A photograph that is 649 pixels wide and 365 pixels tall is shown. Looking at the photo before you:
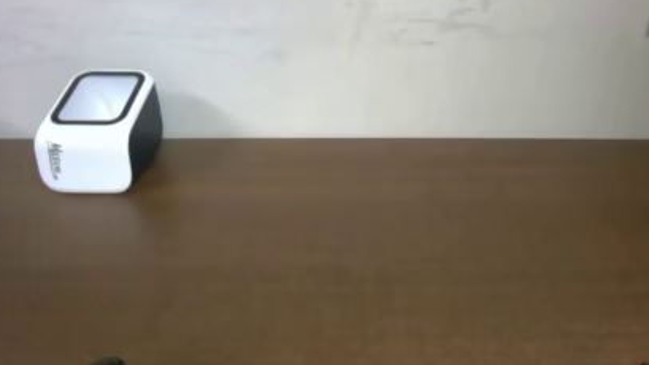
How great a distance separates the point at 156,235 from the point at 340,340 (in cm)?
20.5

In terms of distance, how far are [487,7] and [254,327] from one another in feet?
1.39

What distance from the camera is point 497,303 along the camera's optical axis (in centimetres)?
35.8

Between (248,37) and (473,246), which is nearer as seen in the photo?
(473,246)

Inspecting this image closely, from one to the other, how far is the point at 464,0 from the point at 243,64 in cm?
25.8

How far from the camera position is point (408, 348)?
32.6 cm

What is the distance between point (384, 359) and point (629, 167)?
1.312 feet

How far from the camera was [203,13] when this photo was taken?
58.4 centimetres

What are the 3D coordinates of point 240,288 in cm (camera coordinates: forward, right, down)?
(39.0, -6.2, 7.9)

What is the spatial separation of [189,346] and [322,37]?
37.6cm

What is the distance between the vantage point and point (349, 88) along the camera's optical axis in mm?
612

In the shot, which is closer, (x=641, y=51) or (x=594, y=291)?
(x=594, y=291)

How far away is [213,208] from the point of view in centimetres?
49.6

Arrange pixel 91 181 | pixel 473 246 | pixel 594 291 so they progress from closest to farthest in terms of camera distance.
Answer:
pixel 594 291
pixel 473 246
pixel 91 181

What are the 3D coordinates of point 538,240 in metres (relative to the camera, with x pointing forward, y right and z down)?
(0.425, 0.184, 0.050)

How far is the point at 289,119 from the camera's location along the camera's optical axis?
635 millimetres

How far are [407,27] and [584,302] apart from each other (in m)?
0.35

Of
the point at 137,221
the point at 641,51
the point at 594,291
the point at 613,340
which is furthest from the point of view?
the point at 641,51

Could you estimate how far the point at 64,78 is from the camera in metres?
0.63

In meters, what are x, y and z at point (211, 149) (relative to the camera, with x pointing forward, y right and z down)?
(0.618, -0.129, -0.037)

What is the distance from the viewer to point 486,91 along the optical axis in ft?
1.98

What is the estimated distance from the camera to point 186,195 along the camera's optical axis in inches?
20.50

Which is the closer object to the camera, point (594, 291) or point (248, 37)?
point (594, 291)
